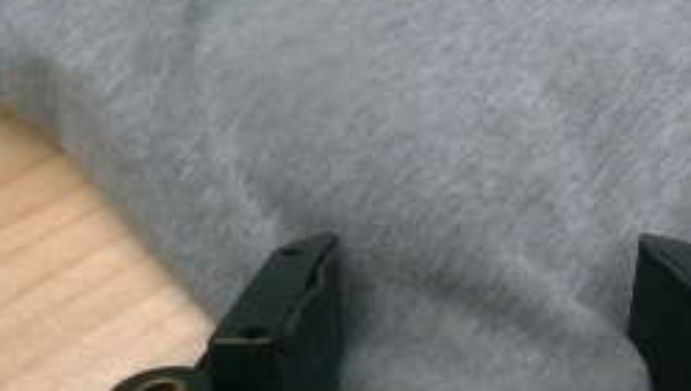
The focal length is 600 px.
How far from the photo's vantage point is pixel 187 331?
107 mm

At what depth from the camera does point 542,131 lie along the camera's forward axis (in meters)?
0.10

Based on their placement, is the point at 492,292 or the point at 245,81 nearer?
the point at 492,292

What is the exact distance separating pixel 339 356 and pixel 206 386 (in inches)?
1.10

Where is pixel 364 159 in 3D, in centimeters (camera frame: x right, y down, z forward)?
(0.4, -0.6, 10.1)

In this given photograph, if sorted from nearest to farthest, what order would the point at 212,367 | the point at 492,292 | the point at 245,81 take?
the point at 212,367 → the point at 492,292 → the point at 245,81

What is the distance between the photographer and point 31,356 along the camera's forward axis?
4.42 inches

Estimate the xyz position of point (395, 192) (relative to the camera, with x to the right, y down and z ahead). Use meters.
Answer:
(0.008, 0.000, 0.097)

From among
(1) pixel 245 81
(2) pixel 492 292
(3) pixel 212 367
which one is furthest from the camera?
(1) pixel 245 81

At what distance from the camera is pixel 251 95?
11.2cm

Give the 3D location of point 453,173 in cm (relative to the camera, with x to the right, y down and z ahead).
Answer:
(1.8, -0.4, 9.9)

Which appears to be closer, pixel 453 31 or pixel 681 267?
pixel 681 267

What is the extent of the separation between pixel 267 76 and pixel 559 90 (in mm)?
54

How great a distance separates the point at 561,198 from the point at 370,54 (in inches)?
1.77

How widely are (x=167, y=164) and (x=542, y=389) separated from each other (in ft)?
0.23

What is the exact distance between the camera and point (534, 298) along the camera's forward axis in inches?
3.48

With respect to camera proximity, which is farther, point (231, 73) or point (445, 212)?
point (231, 73)

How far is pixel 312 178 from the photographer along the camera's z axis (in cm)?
10.1

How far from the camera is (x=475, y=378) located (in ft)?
0.28

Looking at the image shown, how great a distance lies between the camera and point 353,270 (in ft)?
0.32

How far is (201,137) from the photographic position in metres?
0.11

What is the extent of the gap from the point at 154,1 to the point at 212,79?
0.075 ft
